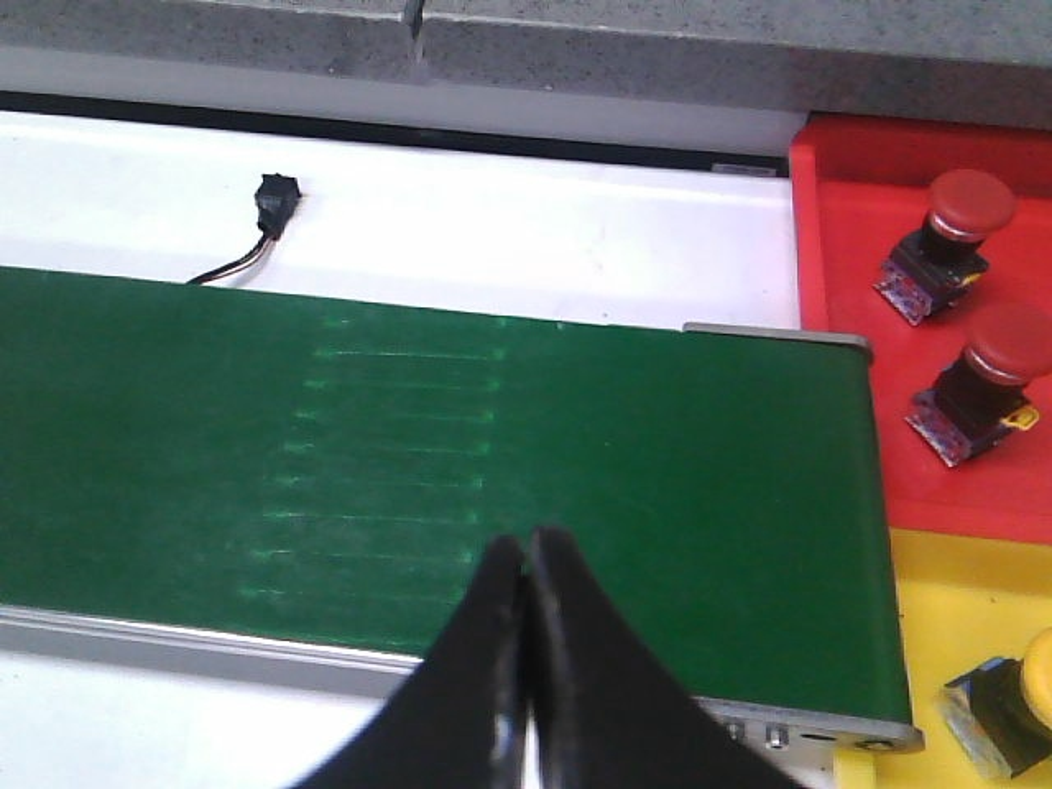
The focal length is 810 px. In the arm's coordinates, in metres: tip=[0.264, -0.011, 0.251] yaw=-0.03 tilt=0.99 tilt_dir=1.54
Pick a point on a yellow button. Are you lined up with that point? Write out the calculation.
Yellow button: at (1036, 678)
Spot straight below the gripper: below the picture
Gap right in the picture ≈ 0.158 m
Gap up in the picture ≈ 0.033 m
Picture right, in the arm's axes = (cos(yaw), sin(yaw)) = (cos(-0.03), sin(-0.03)) = (1.000, -0.030)
Picture up, in the arm's axes = (-sin(yaw), cos(yaw)) = (0.030, 1.000)
Move = gap right × picture right + gap up × picture up = 0.158 × (1.000, -0.030) + 0.033 × (0.030, 1.000) = (0.159, 0.028) m
Target = tip + move = (0.264, -0.011) + (0.159, 0.028) = (0.423, 0.017) m
Length of the move = √(0.159² + 0.028²) = 0.161 m
Lined up (within 0.02 m)? 0.161 ≥ 0.02, so no
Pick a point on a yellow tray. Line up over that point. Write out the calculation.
Yellow tray: at (973, 595)
Spot straight below the gripper: below the picture
Gap right in the picture ≈ 0.185 m
Gap up in the picture ≈ 0.086 m
Picture right, in the arm's axes = (cos(yaw), sin(yaw)) = (cos(-0.03), sin(-0.03)) = (1.000, -0.030)
Picture up, in the arm's axes = (-sin(yaw), cos(yaw)) = (0.030, 1.000)
Move = gap right × picture right + gap up × picture up = 0.185 × (1.000, -0.030) + 0.086 × (0.030, 1.000) = (0.188, 0.080) m
Target = tip + move = (0.264, -0.011) + (0.188, 0.080) = (0.452, 0.069) m
Length of the move = √(0.188² + 0.080²) = 0.204 m
Lined up to begin with (within 0.02 m)? 0.204 ≥ 0.02, so no
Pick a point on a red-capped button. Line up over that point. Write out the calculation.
Red-capped button: at (973, 201)
Spot straight below the gripper: below the picture
Gap right in the picture ≈ 0.199 m
Gap up in the picture ≈ 0.236 m
Picture right, in the arm's axes = (cos(yaw), sin(yaw)) = (cos(-0.03), sin(-0.03)) = (1.000, -0.030)
Picture up, in the arm's axes = (-sin(yaw), cos(yaw)) = (0.030, 1.000)
Move = gap right × picture right + gap up × picture up = 0.199 × (1.000, -0.030) + 0.236 × (0.030, 1.000) = (0.206, 0.230) m
Target = tip + move = (0.264, -0.011) + (0.206, 0.230) = (0.470, 0.219) m
Length of the move = √(0.206² + 0.230²) = 0.309 m
Lined up to begin with (within 0.02 m)? 0.309 ≥ 0.02, so no
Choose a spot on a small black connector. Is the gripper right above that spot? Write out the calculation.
Small black connector: at (280, 196)
Spot straight below the gripper: below the picture
Gap right in the picture ≈ -0.145 m
Gap up in the picture ≈ 0.321 m
Picture right, in the arm's axes = (cos(yaw), sin(yaw)) = (cos(-0.03), sin(-0.03)) = (1.000, -0.030)
Picture up, in the arm's axes = (-sin(yaw), cos(yaw)) = (0.030, 1.000)
Move = gap right × picture right + gap up × picture up = -0.145 × (1.000, -0.030) + 0.321 × (0.030, 1.000) = (-0.135, 0.325) m
Target = tip + move = (0.264, -0.011) + (-0.135, 0.325) = (0.129, 0.314) m
Length of the move = √((-0.135)² + 0.325²) = 0.352 m
Lined up (within 0.02 m)? 0.352 ≥ 0.02, so no
